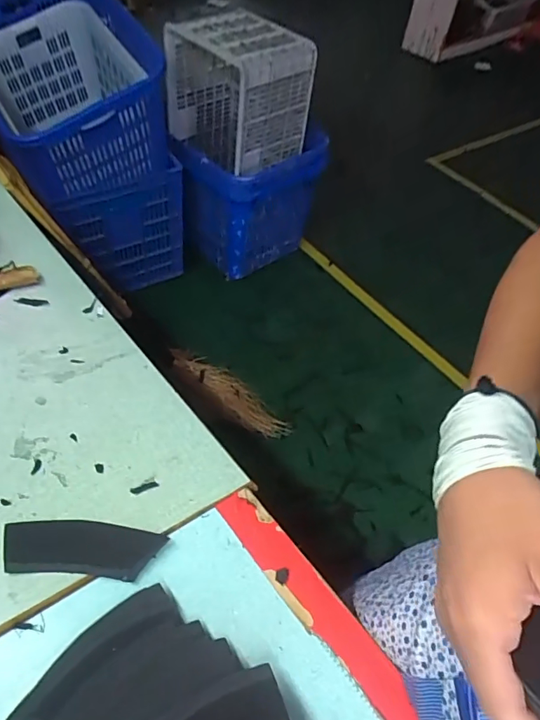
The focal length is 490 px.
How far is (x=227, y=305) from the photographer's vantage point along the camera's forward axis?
182.3 centimetres

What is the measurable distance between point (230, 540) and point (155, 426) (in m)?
0.17

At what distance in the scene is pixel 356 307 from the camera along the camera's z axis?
192.3 cm

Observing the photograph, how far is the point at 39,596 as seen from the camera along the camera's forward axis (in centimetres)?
39.5

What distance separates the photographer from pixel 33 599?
1.284 feet

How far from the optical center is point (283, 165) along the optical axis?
5.992 ft

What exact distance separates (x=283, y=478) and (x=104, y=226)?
1.01 meters

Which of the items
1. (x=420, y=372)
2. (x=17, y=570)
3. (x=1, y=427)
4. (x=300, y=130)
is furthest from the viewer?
(x=300, y=130)

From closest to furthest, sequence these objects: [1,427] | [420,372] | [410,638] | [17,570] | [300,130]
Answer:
1. [410,638]
2. [17,570]
3. [1,427]
4. [420,372]
5. [300,130]

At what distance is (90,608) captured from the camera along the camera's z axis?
0.40 m

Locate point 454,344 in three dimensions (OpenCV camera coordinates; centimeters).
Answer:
(78.3, -2.5, 230.1)

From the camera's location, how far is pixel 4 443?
51.3 cm

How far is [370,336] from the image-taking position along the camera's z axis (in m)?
1.81

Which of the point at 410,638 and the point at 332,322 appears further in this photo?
the point at 332,322

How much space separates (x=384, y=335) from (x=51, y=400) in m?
1.40

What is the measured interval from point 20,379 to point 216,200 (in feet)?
4.06

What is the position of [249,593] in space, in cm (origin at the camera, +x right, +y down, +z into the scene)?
(-1.8, 22.5, 42.9)

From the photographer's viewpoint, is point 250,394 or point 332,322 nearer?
point 250,394

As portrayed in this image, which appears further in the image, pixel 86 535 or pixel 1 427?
pixel 1 427

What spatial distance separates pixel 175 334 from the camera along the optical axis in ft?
5.19

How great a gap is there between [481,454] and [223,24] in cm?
192.9

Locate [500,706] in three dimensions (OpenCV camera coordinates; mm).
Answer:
(100, 149, 194)

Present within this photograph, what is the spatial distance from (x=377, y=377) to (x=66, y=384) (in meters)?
1.26
